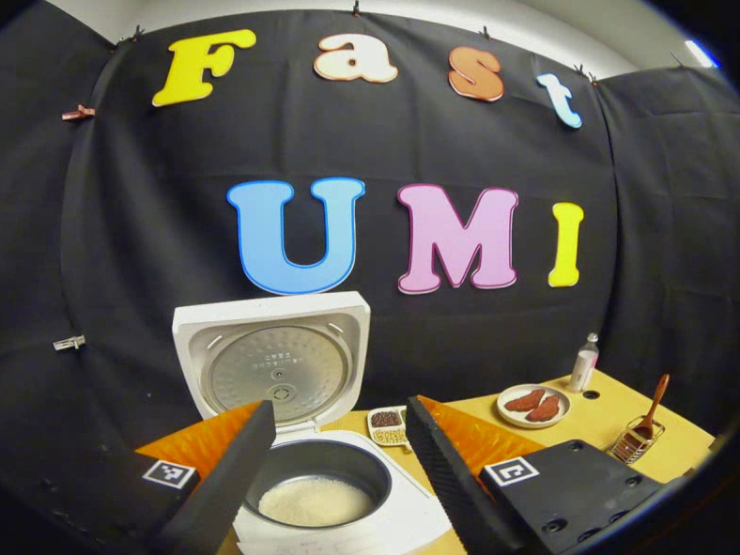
Depth-wise, of the spot at [238, 372] and the spot at [157, 108], the nearer is the spot at [238, 372].
Depth-wise, of the spot at [565, 316] and the spot at [228, 73], the nearer is the spot at [228, 73].
The spot at [365, 281] has a depth from the camera of 72 cm.
The range from the camera to the spot at [248, 263] is 67 cm.
